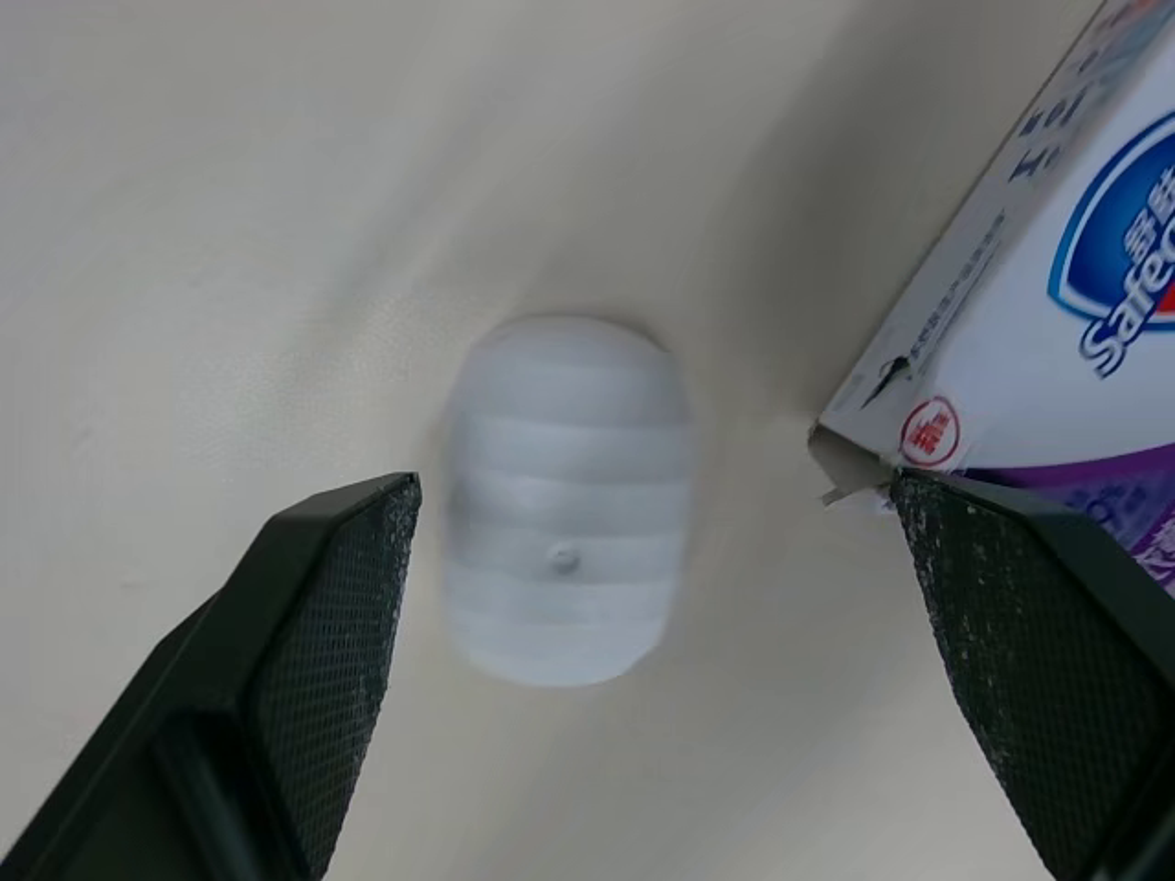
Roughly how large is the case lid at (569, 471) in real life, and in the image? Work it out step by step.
Physical size: about 6.5 cm
Opposite edges: (569, 314), (569, 685)
Apparent size = 685 - 314 = 371 px
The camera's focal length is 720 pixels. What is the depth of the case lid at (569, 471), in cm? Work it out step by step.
Depth = focal length * physical size / apparent size = 720 * 6.5 / 371 = 12.6 cm
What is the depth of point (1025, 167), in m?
0.114
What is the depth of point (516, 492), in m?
0.123
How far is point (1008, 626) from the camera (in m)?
0.075
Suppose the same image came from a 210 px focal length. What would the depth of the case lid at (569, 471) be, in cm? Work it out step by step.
Depth = focal length * physical size / apparent size = 210 * 6.5 / 371 = 3.7 cm
